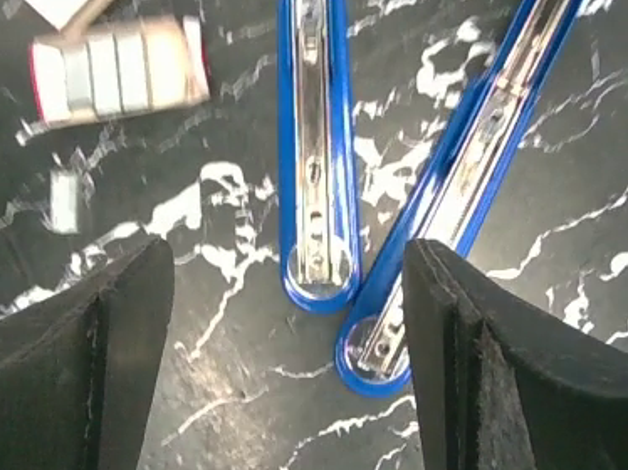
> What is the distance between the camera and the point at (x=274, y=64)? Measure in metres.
Close to 0.313 m.
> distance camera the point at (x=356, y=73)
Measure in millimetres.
Depth: 308 mm.
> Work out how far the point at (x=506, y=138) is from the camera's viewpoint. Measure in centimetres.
Approximately 27.5 cm.
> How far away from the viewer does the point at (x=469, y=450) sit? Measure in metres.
Roughly 0.093 m.
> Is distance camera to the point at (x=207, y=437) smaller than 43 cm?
yes
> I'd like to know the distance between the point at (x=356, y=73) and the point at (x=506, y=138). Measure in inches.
~3.1 in
